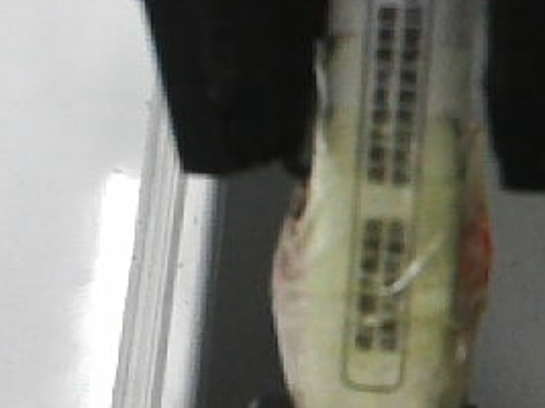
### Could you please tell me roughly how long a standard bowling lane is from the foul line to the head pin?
It is 60 feet, or about 18.3 metres, from the foul line to the head pin.

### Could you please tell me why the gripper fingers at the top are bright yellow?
The gripper fingers are actually black, not bright yellow.

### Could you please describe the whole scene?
A pale, yellowish-green packaged item with small printed text in an outlined box sits upright in the view, between two black gripper fingers. Behind it is a dark grey area, with a bright white surface and a pale, slanted edge on the left. The picture is rather blurry.

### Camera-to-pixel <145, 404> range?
About 239 millimetres

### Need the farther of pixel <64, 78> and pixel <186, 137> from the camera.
Pixel <64, 78>

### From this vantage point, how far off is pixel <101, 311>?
About 243 millimetres

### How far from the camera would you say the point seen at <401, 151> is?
About 82 millimetres

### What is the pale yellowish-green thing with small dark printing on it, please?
A packaged item in shiny clear wrapping

